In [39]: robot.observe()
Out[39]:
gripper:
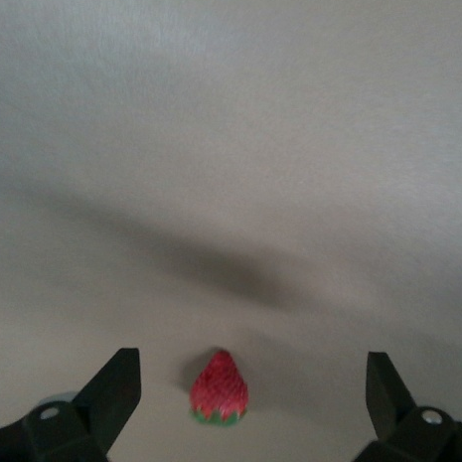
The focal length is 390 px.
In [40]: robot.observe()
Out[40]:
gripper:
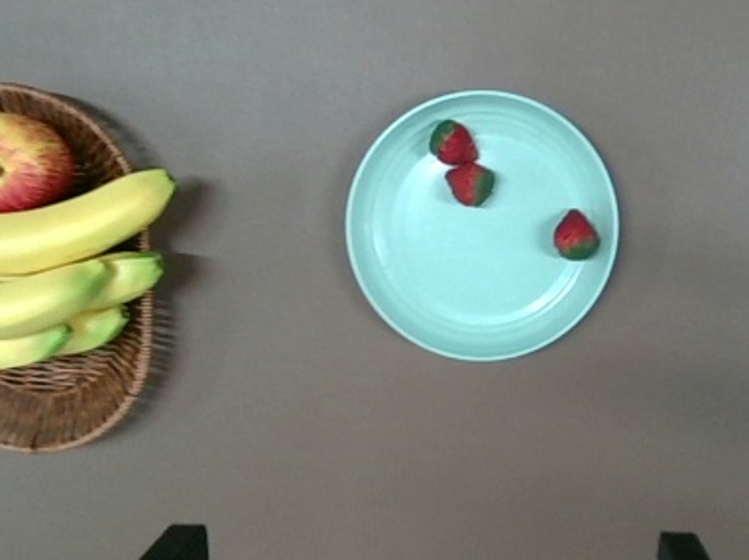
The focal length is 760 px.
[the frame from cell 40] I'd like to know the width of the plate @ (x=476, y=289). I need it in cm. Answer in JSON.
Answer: {"value_cm": 20.1}
